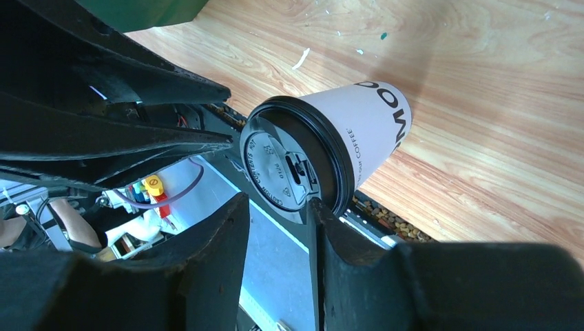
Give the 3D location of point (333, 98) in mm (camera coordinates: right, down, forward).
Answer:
(29, -43, 194)

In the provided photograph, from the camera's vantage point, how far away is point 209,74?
448 millimetres

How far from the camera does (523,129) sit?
0.620ft

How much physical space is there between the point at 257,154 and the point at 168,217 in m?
0.94

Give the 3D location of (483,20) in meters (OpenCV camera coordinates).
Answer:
(0.120, -0.089, 0.181)

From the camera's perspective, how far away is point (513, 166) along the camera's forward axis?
201 millimetres

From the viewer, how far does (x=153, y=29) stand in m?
0.53

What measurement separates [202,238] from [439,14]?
20.7cm

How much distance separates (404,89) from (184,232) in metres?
0.21

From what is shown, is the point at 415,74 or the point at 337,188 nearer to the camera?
the point at 337,188

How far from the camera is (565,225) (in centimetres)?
19.3

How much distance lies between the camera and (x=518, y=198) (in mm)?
207

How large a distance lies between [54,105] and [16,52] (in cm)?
2.6

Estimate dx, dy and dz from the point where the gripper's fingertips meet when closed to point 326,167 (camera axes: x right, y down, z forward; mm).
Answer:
(27, -16, 16)

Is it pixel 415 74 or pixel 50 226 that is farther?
pixel 50 226

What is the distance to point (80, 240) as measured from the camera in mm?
1234

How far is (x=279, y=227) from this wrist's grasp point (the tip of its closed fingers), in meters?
0.34

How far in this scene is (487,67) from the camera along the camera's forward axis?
0.622 feet

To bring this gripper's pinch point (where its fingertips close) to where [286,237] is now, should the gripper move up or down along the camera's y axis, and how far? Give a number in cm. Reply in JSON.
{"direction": "down", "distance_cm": 10.1}

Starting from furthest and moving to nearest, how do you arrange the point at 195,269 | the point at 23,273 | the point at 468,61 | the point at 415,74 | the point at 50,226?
the point at 50,226 → the point at 415,74 → the point at 468,61 → the point at 195,269 → the point at 23,273

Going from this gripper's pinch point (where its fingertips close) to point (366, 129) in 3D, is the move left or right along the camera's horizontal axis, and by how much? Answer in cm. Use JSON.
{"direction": "right", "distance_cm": 5.5}

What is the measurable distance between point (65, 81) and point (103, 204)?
1505 millimetres

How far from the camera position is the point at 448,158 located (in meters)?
0.23

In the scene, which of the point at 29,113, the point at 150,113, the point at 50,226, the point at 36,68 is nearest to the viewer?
the point at 29,113

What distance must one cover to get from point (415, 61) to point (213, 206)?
1.792ft

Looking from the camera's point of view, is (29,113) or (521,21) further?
(521,21)

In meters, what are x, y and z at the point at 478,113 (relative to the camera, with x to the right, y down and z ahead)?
(0.132, -0.035, 0.204)
